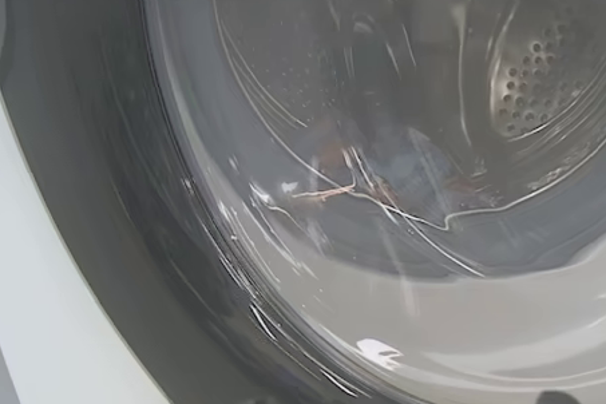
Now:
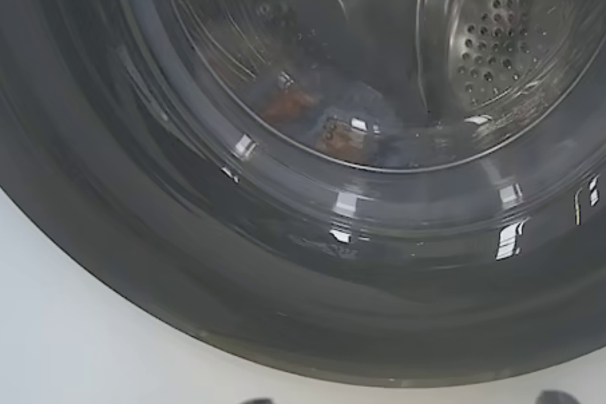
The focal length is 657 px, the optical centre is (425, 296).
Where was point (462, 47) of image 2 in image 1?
[503, 90]
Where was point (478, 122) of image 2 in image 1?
[521, 165]
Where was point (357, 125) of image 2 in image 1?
[404, 169]
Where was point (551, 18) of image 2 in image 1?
[588, 62]
